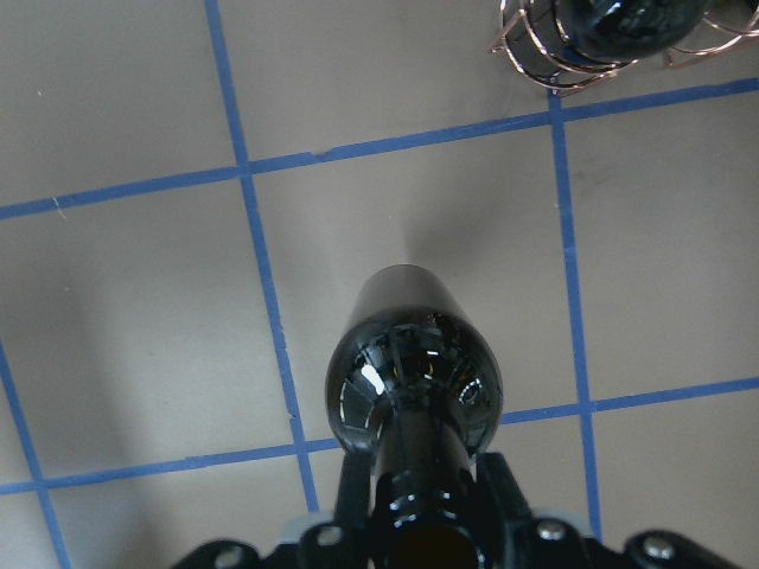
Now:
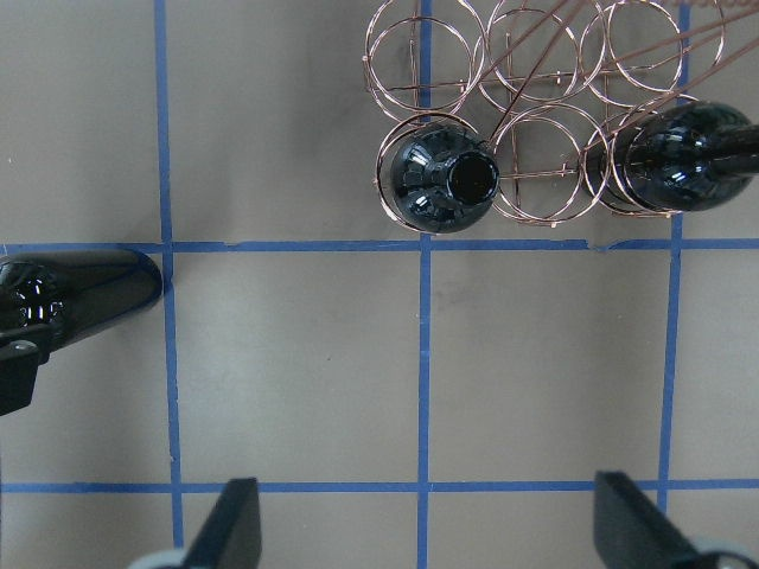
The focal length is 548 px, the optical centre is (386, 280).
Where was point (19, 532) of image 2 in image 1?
[134, 522]
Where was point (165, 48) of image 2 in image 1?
out of view
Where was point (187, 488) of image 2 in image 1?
[314, 447]
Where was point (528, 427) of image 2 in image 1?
[703, 319]
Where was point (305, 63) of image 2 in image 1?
out of view
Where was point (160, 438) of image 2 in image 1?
[273, 395]
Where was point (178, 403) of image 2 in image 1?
[287, 353]
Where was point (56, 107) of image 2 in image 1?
[83, 18]
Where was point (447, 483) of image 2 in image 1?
[612, 399]
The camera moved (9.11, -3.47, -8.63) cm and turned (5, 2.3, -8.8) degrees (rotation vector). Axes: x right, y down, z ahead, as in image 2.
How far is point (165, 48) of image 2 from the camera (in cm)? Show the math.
Match in image 1: out of view, so can't triangulate
Estimated depth ~ 49.9 cm
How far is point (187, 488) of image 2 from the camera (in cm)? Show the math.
Match in image 1: (314, 447)
Lens distortion: small
Corrected for the turn = (314, 447) rotated by (-5, -2.3, 8.8) degrees = (260, 487)
Parallax in x = 260 - 187 = 73 px
Pixels from centre = 260 - 386 = -126 px
Depth = (focal length * move right - pixels from centre * move ahead) / parallax = (548 * 9.11 - (-126) * (-8.63)) / 73 = (4992.28 - 1087.38) / 73 = 3904.9 / 73 = 53.5 cm
